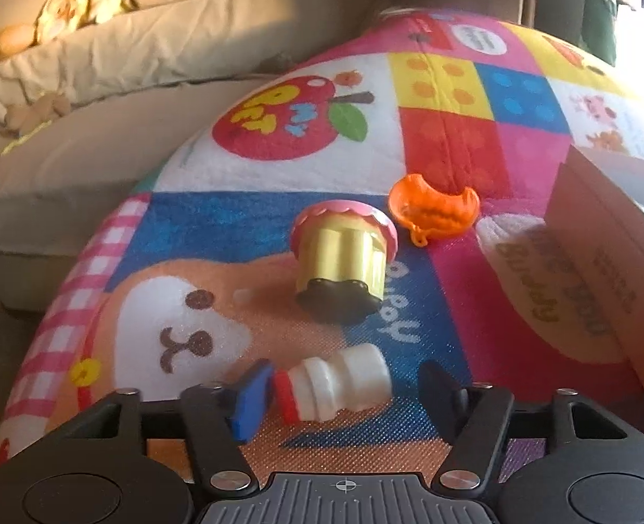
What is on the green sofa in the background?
The sofa is beige rather than green, and there are soft toys on it.
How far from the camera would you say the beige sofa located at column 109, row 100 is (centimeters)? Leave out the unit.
98
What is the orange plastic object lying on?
It is lying on the colourful printed fabric.
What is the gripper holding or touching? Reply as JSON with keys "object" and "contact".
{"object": "small white item with a red end", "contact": "touching the blue pad of the left finger"}
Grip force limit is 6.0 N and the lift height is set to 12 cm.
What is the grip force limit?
The grip force limit is 6.0 N.
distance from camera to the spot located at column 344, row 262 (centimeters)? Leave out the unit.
17
